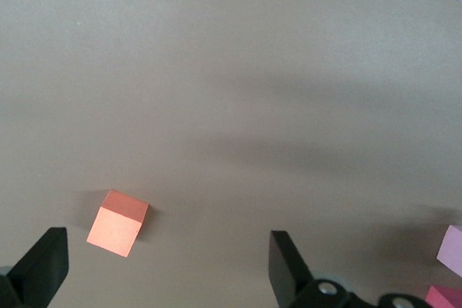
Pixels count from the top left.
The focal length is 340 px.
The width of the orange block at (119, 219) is 62 mm.
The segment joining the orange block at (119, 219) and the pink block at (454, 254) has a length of 502 mm.
